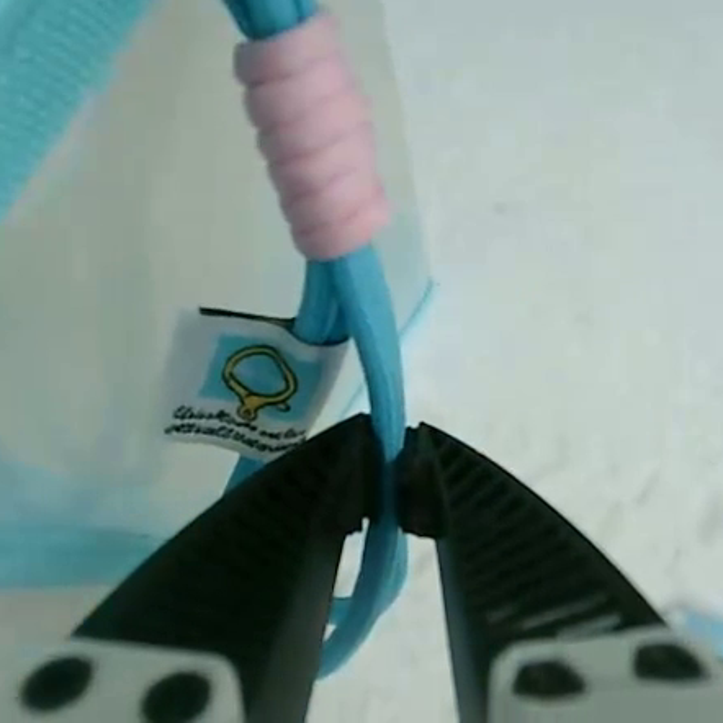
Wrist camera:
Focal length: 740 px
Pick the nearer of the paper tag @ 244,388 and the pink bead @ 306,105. The pink bead.
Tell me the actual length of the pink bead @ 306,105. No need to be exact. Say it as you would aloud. Three centimetres.
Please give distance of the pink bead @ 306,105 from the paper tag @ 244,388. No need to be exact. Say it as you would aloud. Six centimetres.
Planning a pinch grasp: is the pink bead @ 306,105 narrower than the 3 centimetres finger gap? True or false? True.
